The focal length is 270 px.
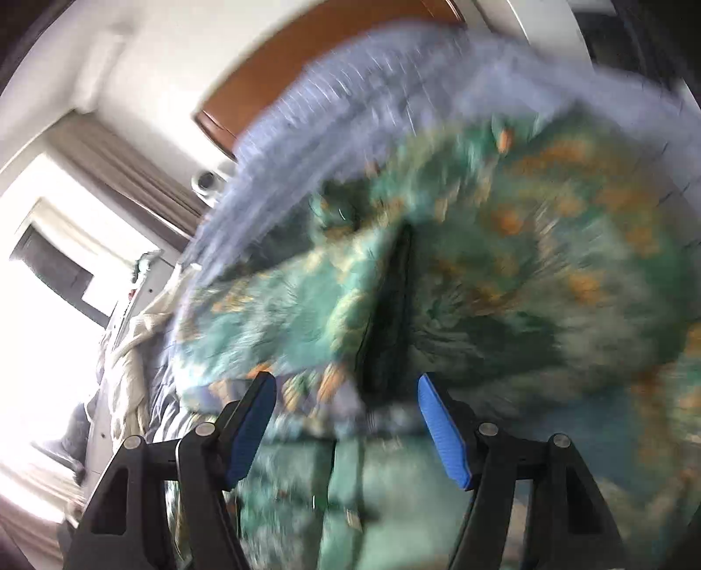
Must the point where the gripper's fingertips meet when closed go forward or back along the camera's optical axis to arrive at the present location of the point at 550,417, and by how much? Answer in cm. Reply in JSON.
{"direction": "back", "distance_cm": 3.0}

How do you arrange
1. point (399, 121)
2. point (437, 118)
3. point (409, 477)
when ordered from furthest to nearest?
point (399, 121) → point (437, 118) → point (409, 477)

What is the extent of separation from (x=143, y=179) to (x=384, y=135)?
2349 mm

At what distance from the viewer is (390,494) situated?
0.13 m

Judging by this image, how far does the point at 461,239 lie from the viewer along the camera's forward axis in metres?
0.19

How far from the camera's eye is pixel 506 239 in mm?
165

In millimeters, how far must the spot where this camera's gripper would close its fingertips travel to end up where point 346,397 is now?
39

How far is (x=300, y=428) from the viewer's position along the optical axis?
0.18 meters

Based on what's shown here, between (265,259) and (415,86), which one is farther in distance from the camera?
(415,86)

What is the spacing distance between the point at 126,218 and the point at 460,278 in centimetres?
251.5

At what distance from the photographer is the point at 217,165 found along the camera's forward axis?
1878 mm

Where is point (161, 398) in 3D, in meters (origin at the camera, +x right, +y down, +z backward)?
(-0.388, 0.199, -0.442)

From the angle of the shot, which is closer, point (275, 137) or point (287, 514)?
point (287, 514)

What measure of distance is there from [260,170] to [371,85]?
56.0 cm

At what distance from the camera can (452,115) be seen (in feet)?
1.12

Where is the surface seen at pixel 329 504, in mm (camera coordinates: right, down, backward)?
(-11, 133, -143)

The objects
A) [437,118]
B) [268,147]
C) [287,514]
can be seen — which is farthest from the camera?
[268,147]

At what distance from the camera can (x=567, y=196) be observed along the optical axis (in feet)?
0.46

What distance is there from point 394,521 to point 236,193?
3.771ft

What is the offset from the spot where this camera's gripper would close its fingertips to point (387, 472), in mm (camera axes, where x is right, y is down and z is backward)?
(23, 63, -7)

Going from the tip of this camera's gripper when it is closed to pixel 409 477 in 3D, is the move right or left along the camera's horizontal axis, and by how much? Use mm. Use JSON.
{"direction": "right", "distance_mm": 35}

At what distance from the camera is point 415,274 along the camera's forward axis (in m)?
0.20

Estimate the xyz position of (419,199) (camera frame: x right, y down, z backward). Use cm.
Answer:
(7.1, -10.1, -24.2)

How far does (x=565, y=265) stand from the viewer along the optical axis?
0.413 feet

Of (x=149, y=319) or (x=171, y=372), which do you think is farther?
(x=149, y=319)

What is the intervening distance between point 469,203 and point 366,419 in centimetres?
19.0

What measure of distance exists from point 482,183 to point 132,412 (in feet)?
2.63
